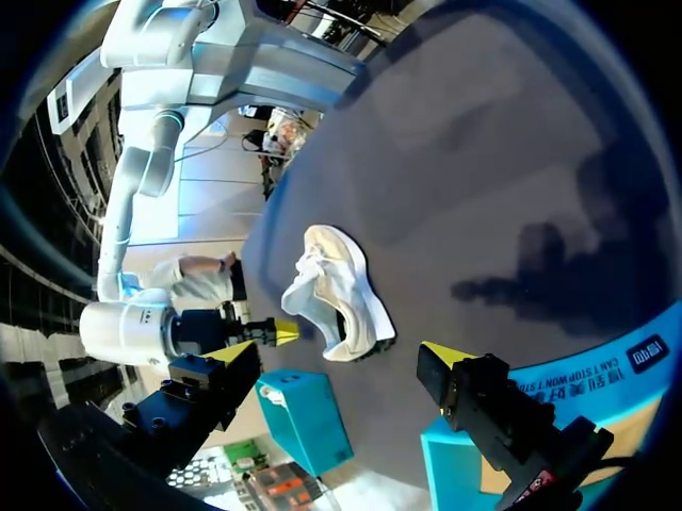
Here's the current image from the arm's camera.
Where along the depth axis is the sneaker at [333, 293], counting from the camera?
approximately 355 mm
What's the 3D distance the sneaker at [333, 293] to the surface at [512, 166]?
approximately 323 mm
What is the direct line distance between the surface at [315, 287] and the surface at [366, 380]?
approximately 253 mm
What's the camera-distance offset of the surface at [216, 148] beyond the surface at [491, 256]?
approximately 2138 mm
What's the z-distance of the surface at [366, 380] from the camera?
approximately 442 mm
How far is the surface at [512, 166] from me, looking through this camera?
approximately 204 mm
